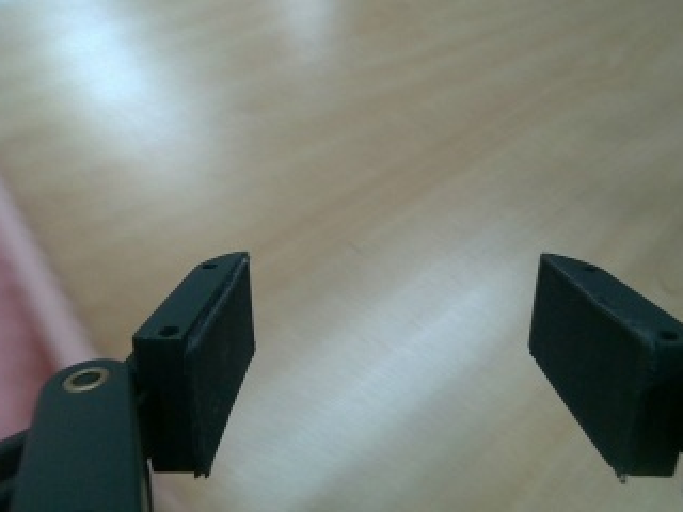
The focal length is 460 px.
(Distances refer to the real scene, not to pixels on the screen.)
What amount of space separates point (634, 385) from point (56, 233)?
0.801 feet

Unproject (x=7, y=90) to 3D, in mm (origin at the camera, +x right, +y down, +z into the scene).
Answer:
(-220, -109, 306)

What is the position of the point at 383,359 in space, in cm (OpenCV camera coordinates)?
(1.6, 4.1, 18.2)

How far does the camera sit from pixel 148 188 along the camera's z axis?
0.245 meters

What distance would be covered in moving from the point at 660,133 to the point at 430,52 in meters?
0.158

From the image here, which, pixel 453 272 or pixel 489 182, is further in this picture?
pixel 489 182

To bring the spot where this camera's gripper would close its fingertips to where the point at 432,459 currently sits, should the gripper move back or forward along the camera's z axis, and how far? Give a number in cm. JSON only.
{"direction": "forward", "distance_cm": 4.6}

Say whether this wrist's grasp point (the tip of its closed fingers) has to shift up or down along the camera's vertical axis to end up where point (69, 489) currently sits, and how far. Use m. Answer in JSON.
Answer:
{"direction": "down", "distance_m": 0.018}

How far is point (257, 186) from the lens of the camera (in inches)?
9.63

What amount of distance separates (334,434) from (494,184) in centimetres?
15.3

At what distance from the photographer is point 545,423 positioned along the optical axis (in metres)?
0.165

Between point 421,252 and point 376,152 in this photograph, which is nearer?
point 421,252

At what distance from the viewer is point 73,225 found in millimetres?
230

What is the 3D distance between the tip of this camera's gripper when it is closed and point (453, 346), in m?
0.084

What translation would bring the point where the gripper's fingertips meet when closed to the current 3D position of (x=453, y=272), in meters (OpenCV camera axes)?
(0.037, 0.001, 0.095)

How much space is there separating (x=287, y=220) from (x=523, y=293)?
11.6 centimetres

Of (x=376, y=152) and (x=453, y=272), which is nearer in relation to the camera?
(x=453, y=272)

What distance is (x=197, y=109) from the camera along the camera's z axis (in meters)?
0.290

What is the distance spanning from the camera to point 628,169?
0.815 ft

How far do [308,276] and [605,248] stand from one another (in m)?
0.140

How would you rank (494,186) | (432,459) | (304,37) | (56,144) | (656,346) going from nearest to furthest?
(656,346), (432,459), (494,186), (56,144), (304,37)

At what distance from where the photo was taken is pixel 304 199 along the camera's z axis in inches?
9.40

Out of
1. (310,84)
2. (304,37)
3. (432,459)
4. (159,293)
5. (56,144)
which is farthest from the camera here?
(304,37)

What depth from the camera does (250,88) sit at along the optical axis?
30.4 cm

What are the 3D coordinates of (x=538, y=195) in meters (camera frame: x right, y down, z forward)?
(0.103, -0.032, 0.237)

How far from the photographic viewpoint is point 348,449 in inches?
6.33

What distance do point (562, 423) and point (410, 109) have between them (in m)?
0.198
